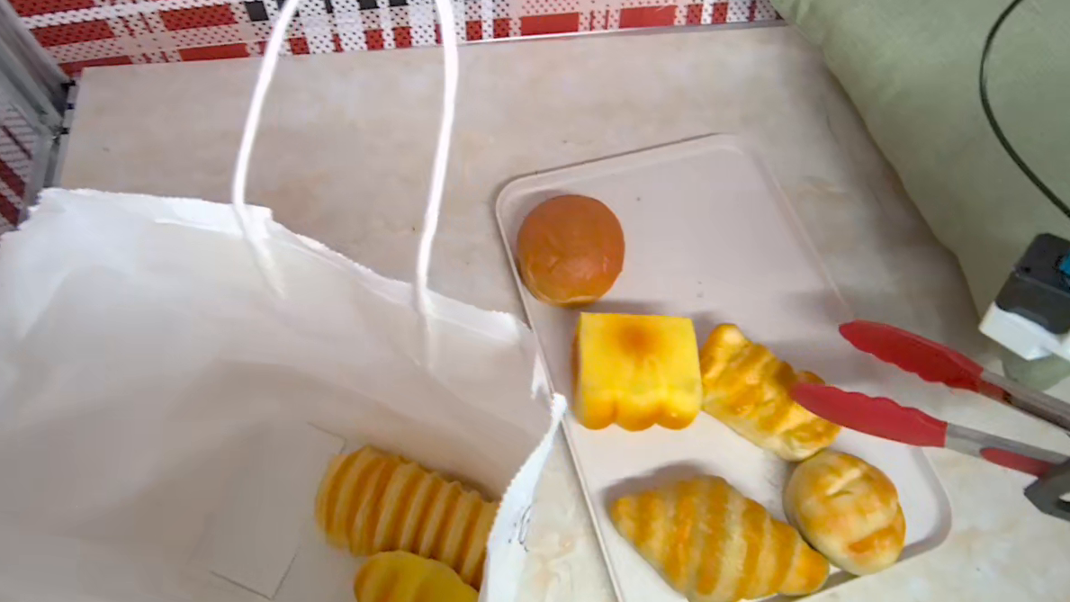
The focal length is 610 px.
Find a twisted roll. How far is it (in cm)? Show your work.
Pixel: (763, 391)
Endpoints: (742, 436), (787, 363)
Apparent size = √((787 - 742)² + (436 - 363)²) = 86 px
Real size ≈ 6.3 cm
Distance = focal length · real size / apparent size = 610 · 6.3 / 86 = 44.7 cm
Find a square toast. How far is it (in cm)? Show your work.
Pixel: (633, 372)
Endpoints: (575, 371), (700, 373)
Apparent size = √((700 - 575)² + (373 - 371)²) = 125 px
Real size ≈ 9.3 cm
Distance = focal length · real size / apparent size = 610 · 9.3 / 125 = 45.4 cm
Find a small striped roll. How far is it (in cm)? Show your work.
Pixel: (848, 513)
Endpoints: (815, 549), (882, 472)
Apparent size = √((882 - 815)² + (549 - 472)²) = 102 px
Real size ≈ 7.0 cm
Distance = focal length · real size / apparent size = 610 · 7.0 / 102 = 41.9 cm
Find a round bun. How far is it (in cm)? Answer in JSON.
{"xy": [569, 250], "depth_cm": 49.3}
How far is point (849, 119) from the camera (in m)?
0.630
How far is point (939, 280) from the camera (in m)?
0.553
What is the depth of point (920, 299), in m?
0.544
